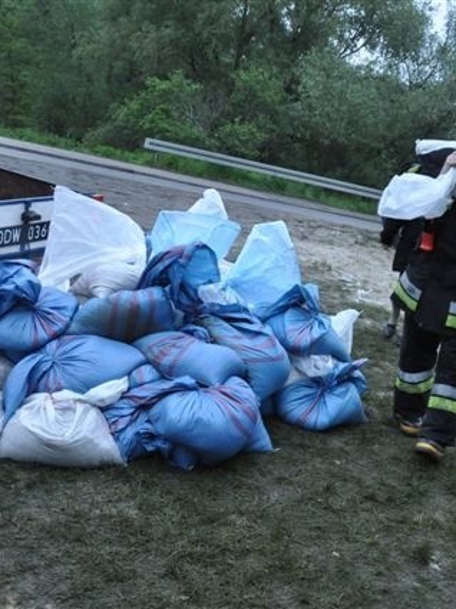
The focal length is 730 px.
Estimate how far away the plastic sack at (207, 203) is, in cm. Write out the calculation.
Endpoints: (187, 210), (226, 210)
Real size ≈ 26.0 cm
Size in the image = 226 − 187 = 39 px
Depth = focal length × real size ÷ size in the image = 730 × 26.0 ÷ 39 = 486.7 cm
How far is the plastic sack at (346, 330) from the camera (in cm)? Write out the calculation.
Endpoints: (350, 308), (350, 352)
Real size ≈ 28.3 cm
Size in the image = 352 − 308 = 44 px
Depth = focal length × real size ÷ size in the image = 730 × 28.3 ÷ 44 = 469.5 cm
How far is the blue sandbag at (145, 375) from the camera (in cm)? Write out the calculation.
Endpoints: (128, 388), (162, 377)
Real size ≈ 17.0 cm
Size in the image = √((162 − 128)² + (388 − 377)²) = 36 px
Depth = focal length × real size ÷ size in the image = 730 × 17.0 ÷ 36 = 344.7 cm
